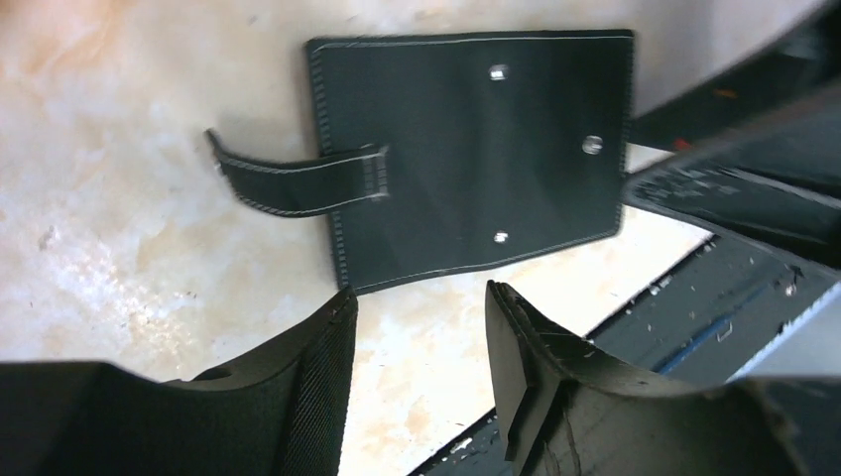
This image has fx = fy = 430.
Estimate the straight-line distance from the gripper tips to the black card holder at pixel column 462, row 180. Report lengths in centimeters. Just the number.
=> 6.1
